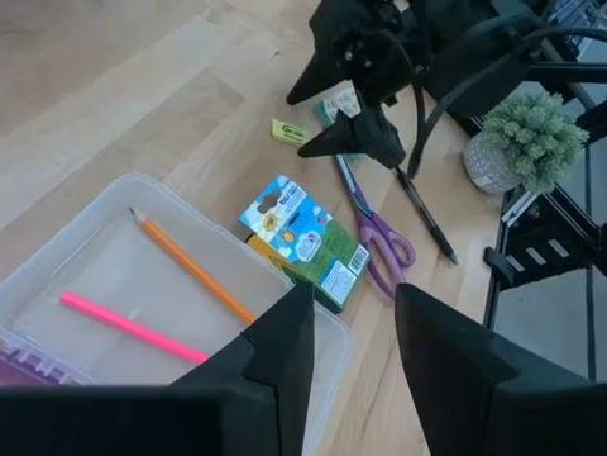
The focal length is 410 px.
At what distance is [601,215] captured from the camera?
3.056 meters

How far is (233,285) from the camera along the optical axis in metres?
0.327

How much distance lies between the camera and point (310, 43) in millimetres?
517

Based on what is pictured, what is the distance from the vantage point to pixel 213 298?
0.316 m

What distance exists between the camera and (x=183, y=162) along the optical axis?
354 mm

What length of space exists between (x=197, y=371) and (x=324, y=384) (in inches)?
10.40

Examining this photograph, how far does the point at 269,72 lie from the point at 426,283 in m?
0.292

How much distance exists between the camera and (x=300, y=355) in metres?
0.080

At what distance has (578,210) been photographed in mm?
716

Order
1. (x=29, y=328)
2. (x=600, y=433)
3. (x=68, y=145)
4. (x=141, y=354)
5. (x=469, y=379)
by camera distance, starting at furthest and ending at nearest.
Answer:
(x=68, y=145), (x=141, y=354), (x=29, y=328), (x=469, y=379), (x=600, y=433)

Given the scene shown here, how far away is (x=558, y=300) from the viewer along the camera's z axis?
7.135ft

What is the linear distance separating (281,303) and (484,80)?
257mm

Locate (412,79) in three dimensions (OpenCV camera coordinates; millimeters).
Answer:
(94, -127, 347)

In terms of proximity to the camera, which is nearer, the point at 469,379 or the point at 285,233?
the point at 469,379

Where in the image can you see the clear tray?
(51, 285)

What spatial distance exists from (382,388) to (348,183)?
209 mm

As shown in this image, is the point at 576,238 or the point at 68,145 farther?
the point at 576,238

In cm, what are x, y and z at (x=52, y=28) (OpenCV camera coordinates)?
(-20.3, -16.2, 33.9)
